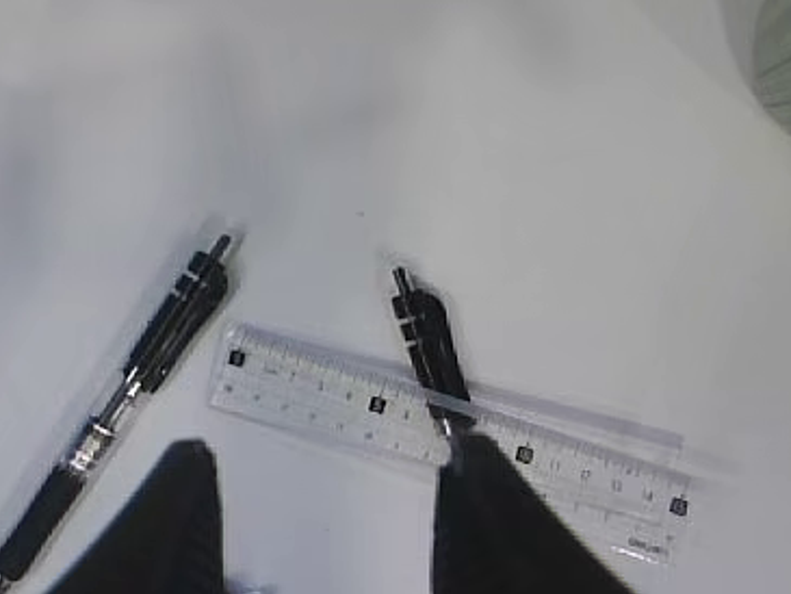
The side of the gripper that the pen at <202, 285> is on is the left.
From the current fingertip position, the ruler is reached by moving 0.10 m right, 0.14 m down and 0.19 m forward.
The along-axis distance from the fingertips to the pen at <202, 285> works out to 0.22 m.
